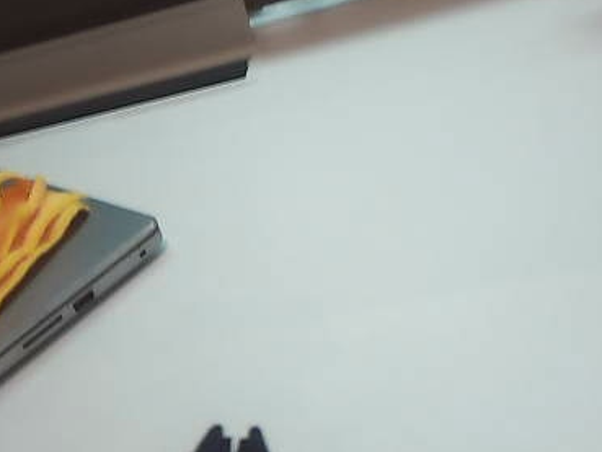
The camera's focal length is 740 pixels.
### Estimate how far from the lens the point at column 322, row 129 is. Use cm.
54.0 centimeters

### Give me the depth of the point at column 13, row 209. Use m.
0.471 meters

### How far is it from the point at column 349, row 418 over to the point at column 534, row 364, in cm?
8.0 centimeters

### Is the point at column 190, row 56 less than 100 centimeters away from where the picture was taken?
yes

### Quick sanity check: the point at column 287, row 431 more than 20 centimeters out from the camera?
yes

